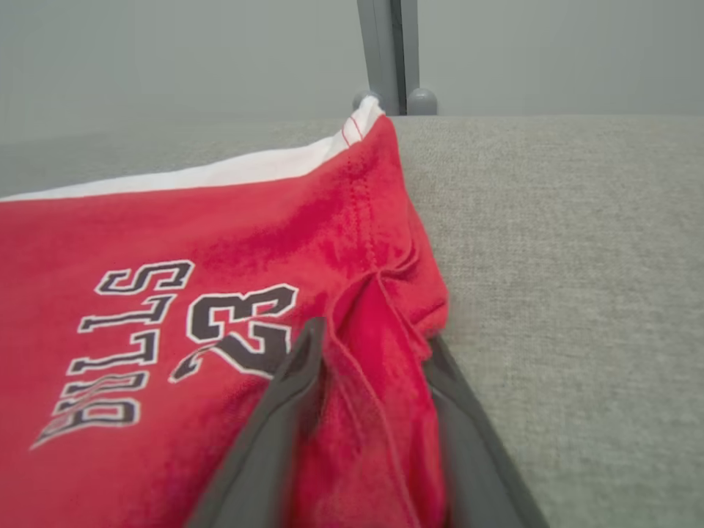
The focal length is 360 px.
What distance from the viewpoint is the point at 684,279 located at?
94 mm

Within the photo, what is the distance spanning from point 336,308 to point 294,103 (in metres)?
0.522

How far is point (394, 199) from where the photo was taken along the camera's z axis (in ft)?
0.409

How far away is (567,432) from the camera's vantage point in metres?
0.073

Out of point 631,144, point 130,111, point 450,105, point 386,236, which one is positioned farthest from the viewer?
point 130,111

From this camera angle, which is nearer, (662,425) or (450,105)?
(662,425)

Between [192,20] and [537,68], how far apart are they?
0.437 m

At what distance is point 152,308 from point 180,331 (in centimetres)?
1.5

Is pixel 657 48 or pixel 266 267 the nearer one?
pixel 266 267

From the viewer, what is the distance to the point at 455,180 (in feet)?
0.473

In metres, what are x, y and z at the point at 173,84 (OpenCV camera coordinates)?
(-0.272, -0.272, 0.576)

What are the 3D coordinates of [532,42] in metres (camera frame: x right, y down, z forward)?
(0.201, -0.247, 0.414)

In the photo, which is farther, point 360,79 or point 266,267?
point 360,79

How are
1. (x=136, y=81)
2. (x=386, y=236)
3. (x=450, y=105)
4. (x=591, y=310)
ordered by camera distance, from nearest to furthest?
(x=591, y=310)
(x=386, y=236)
(x=450, y=105)
(x=136, y=81)

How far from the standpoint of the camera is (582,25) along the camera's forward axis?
1.273 feet

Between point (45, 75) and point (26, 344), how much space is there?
0.741 meters

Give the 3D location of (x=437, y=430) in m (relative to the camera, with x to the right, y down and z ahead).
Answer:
(0.017, 0.033, 0.070)

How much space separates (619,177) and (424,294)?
0.091 metres

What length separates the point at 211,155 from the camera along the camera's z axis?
0.199 meters

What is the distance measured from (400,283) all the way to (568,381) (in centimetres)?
4.8

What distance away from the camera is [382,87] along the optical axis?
50.3 centimetres

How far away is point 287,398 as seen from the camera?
0.076m

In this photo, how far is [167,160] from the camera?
0.205 metres
